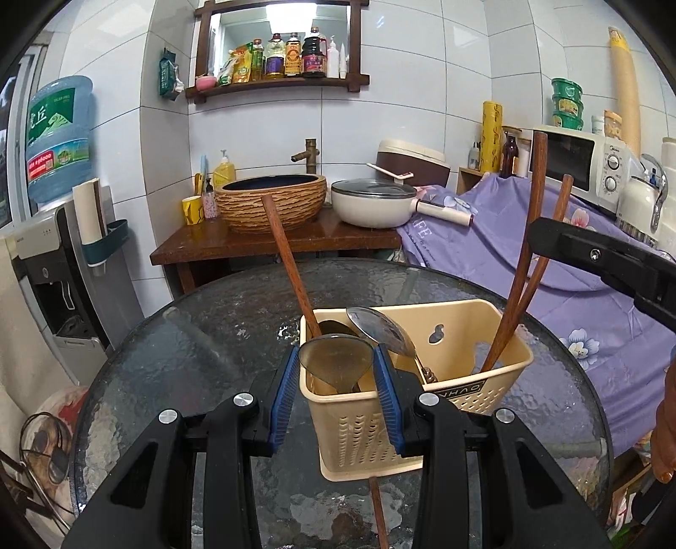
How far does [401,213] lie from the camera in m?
0.744

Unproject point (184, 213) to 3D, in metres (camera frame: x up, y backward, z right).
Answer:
(0.285, -0.881, -0.614)

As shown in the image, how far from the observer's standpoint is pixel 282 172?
1035 millimetres

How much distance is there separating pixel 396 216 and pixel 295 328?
0.508 meters

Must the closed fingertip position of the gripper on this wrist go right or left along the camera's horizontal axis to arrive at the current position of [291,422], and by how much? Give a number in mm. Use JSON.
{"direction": "left", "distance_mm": 50}

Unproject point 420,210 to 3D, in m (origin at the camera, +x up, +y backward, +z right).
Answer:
(0.225, -0.745, 0.253)

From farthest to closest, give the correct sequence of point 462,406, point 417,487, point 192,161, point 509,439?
point 192,161
point 417,487
point 462,406
point 509,439

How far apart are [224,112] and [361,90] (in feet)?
1.951

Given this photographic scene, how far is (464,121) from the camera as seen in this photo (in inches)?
39.35

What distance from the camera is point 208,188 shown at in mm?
898

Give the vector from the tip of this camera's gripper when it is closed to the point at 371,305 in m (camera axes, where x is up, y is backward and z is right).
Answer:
(-0.002, -0.318, 0.059)

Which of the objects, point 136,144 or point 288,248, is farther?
point 136,144

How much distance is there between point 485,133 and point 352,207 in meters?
0.801

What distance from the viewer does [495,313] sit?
0.552 ft

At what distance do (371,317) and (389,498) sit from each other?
18.0 cm

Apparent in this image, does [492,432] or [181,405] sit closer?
[492,432]

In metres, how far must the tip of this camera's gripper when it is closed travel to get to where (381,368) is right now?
0.035

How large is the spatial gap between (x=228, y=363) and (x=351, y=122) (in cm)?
105.6

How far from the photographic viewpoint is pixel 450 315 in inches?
7.22

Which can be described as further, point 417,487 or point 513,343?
point 417,487

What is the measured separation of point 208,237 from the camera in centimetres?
76.0

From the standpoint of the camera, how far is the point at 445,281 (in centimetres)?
52.4

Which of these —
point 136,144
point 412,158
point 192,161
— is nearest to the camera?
point 136,144

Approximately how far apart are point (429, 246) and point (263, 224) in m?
0.504

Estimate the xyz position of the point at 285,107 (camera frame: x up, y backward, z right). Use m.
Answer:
(0.748, -0.893, -0.219)

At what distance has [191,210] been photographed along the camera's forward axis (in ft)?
2.871

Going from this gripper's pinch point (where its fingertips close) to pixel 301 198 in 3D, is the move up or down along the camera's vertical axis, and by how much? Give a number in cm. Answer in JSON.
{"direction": "up", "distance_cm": 28.5}
